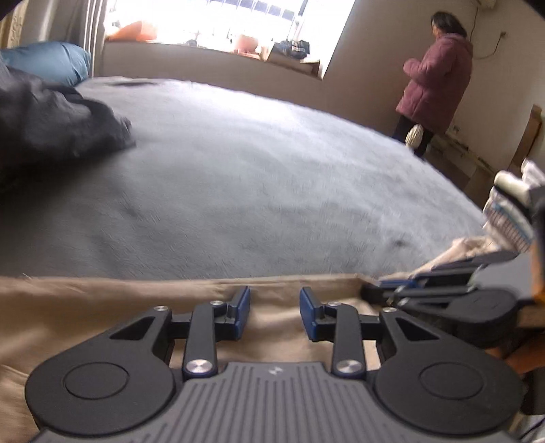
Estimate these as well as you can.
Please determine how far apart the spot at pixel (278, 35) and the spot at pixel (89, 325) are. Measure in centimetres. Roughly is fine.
205 cm
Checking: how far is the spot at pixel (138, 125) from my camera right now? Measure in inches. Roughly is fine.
13 in
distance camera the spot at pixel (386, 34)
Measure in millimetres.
1119 mm
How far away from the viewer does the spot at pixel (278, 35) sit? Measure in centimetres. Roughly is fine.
151 cm
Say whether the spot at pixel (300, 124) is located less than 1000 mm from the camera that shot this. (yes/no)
Yes
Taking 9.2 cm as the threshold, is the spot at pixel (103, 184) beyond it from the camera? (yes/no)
Yes
